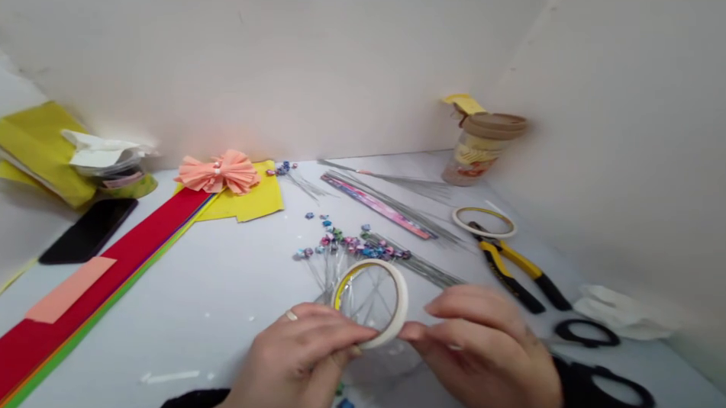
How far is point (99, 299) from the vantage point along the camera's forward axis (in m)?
0.269

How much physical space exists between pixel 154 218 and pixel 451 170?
0.567 metres

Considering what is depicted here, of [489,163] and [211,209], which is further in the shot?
[489,163]

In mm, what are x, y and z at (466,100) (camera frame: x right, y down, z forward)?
(192, -262, 468)

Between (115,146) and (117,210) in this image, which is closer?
(115,146)

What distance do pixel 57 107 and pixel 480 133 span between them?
70.7cm

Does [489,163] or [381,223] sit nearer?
[381,223]

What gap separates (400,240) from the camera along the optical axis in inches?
16.02

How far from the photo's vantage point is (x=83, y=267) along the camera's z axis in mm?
284

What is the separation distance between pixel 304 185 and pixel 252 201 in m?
0.114

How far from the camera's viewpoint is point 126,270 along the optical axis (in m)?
0.296

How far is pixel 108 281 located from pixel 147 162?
12.12 inches

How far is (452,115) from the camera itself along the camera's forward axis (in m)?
0.494

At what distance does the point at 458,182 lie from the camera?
52.7 cm

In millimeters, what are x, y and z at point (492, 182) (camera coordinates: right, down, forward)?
(247, -62, 532)

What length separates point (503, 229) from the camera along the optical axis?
0.439 meters

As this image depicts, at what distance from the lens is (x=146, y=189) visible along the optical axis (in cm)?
41.6

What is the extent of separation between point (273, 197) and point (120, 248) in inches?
10.03

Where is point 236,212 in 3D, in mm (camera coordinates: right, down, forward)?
(-229, 21, 405)

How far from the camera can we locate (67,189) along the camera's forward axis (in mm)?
308

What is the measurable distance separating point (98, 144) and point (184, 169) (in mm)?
194
